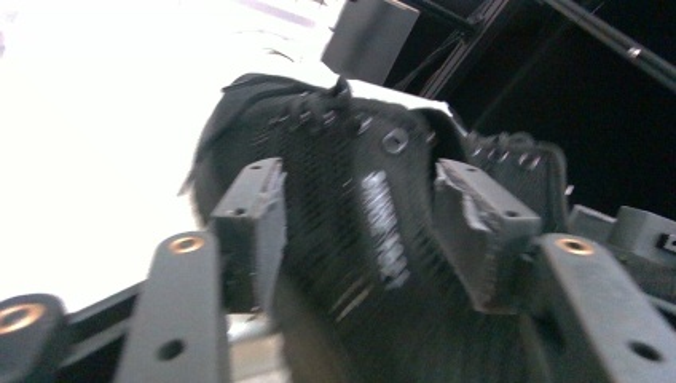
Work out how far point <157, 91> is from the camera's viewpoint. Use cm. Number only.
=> 51.6
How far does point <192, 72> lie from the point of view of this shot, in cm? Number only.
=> 58.5
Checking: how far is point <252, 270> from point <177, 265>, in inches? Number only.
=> 0.7
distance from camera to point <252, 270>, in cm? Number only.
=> 8.4
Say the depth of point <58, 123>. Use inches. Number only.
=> 16.0
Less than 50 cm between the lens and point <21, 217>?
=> yes
